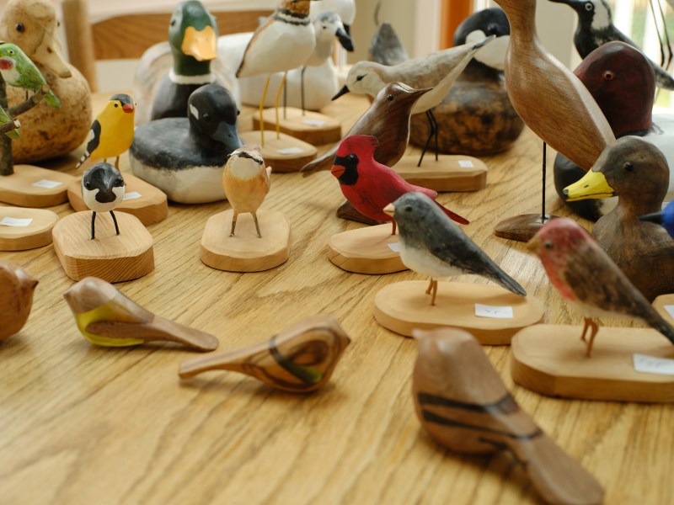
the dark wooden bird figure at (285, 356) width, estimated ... 39 mm
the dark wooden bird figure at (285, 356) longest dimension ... 114 mm
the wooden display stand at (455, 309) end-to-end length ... 126 mm
